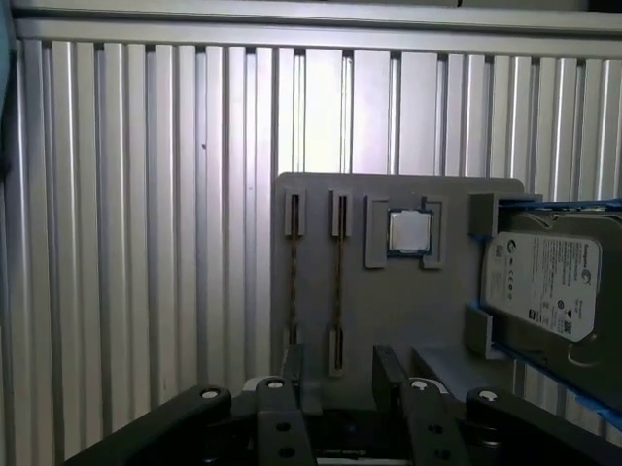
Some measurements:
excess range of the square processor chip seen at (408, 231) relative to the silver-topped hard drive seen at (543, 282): 6.3 centimeters
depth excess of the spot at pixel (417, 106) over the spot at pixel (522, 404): 21.1 centimeters
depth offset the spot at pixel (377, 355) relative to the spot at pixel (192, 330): -17.5 centimeters
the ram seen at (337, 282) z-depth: 31.1 centimeters
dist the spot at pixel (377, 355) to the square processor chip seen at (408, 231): 17.3 centimeters
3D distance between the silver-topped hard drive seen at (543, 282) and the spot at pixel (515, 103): 16.3 centimeters
